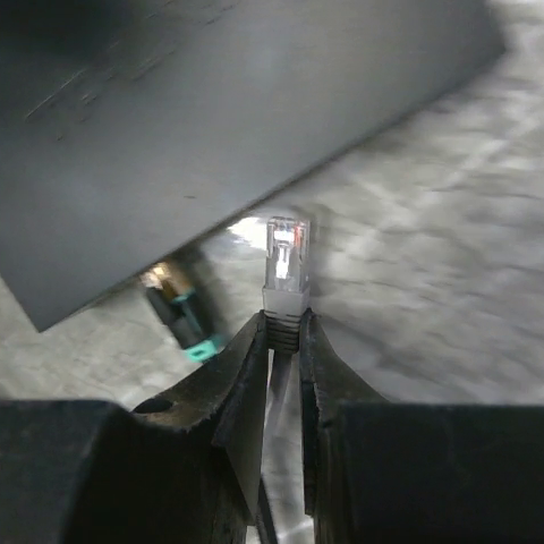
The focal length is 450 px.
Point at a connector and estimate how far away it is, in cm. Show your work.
Location: (287, 235)
Endpoints: (265, 284), (308, 286)
Size in the image = √((308 − 265)² + (286 − 284)²) = 43 px
Actual size ≈ 1.3 cm
Distance from the camera = focal length × actual size ÷ size in the image = 450 × 1.3 ÷ 43 = 13.6 cm
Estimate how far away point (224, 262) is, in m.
0.15
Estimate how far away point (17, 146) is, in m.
0.13
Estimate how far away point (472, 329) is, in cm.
14.1
